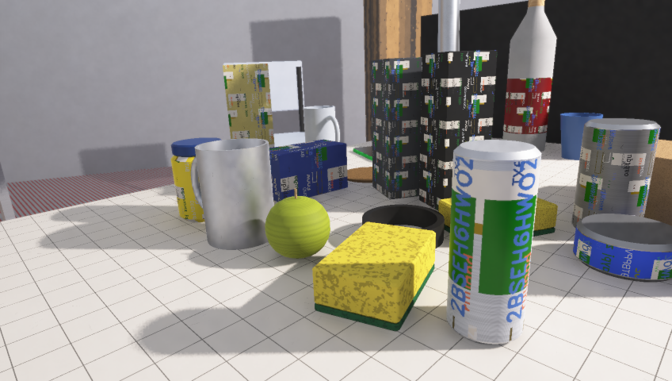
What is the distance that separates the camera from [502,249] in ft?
0.834

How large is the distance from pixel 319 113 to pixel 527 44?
443 mm

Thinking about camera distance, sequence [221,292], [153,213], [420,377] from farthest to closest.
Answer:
[153,213] > [221,292] > [420,377]

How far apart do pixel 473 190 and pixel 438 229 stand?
0.182 metres

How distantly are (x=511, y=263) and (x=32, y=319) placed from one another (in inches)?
14.60

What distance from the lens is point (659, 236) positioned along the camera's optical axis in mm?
355

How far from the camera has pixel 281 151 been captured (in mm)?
604

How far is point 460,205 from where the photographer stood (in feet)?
0.862

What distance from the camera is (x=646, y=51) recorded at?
0.837 m

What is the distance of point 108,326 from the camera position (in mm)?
317

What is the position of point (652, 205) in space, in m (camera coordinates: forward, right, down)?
(0.475, 0.370, 0.018)

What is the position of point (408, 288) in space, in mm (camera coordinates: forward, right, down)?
(308, 55, 74)

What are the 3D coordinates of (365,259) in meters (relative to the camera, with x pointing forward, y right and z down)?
(0.326, 0.024, 0.055)

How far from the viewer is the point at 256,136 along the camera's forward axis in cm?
67.5

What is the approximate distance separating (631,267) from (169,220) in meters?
0.519

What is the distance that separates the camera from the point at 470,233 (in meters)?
0.260

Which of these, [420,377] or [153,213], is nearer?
[420,377]

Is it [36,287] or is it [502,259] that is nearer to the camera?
[502,259]

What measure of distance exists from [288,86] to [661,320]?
2.126m

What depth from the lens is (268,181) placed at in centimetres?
45.6

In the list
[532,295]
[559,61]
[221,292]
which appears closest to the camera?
[532,295]

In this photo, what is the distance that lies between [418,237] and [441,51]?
77.0cm

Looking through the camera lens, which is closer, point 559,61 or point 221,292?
point 221,292
